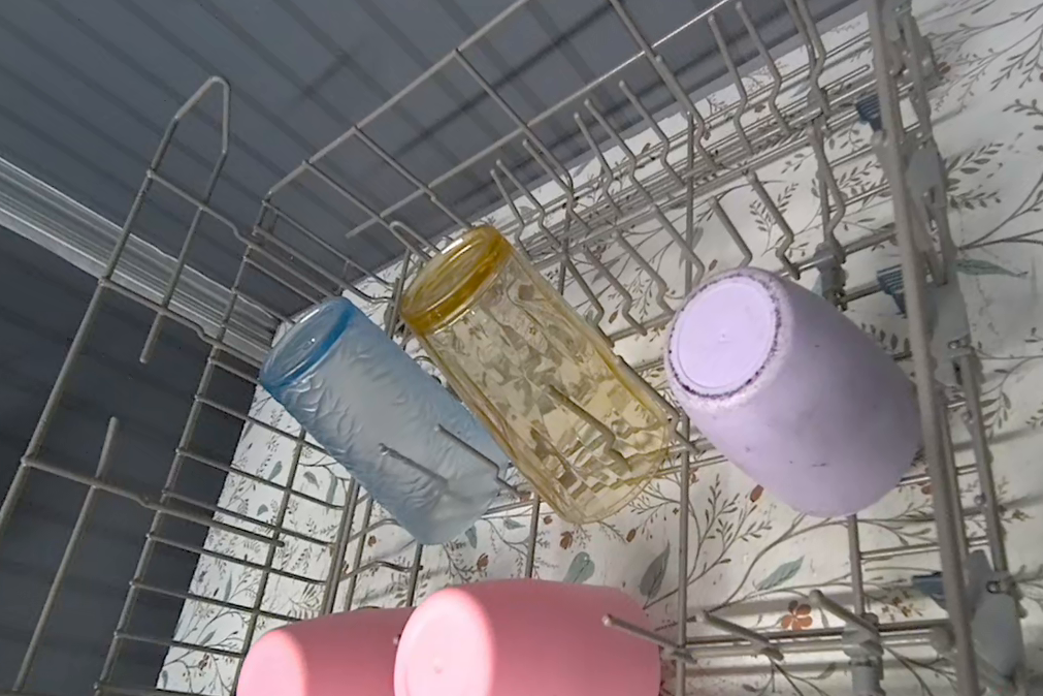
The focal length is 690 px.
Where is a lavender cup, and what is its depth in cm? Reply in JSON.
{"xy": [791, 390], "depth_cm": 23.7}
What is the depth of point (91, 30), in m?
0.592
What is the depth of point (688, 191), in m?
0.498
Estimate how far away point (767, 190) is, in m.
0.475
